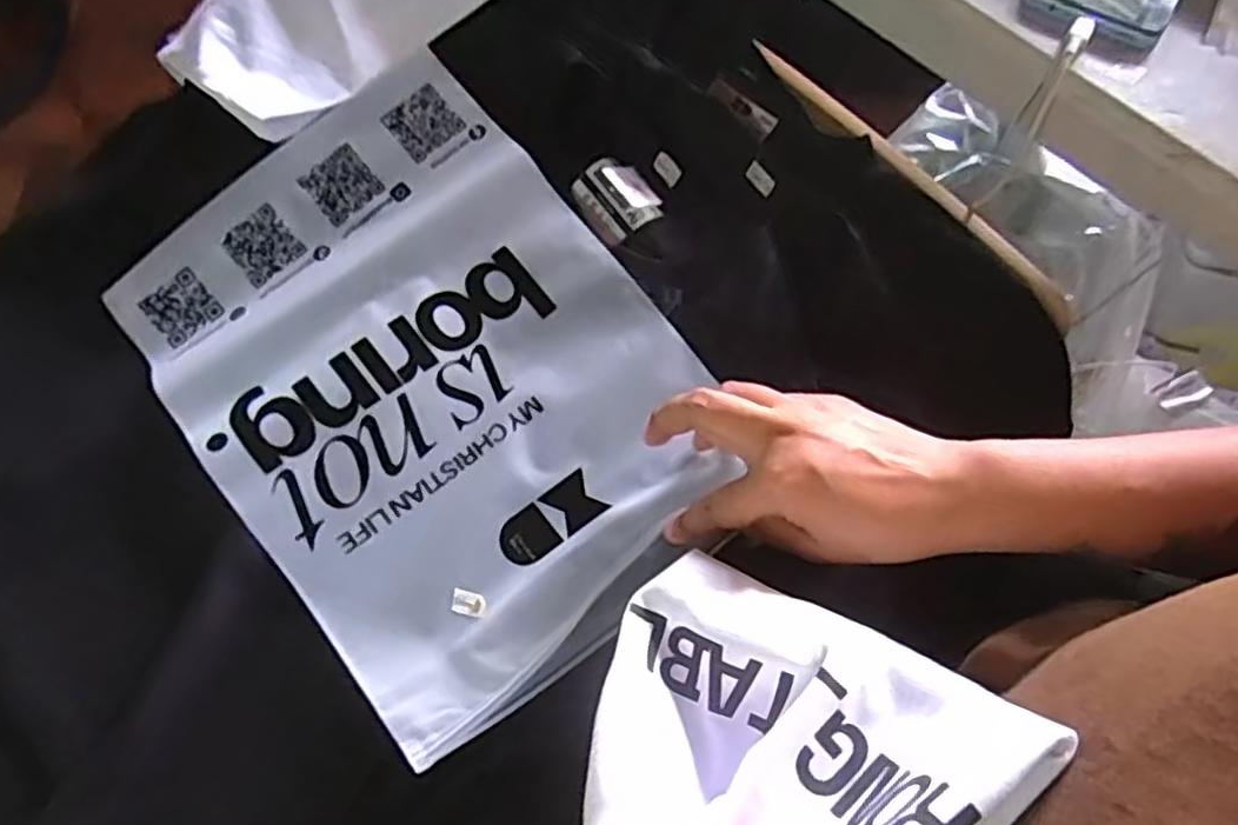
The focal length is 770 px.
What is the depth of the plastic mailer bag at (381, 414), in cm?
42.1
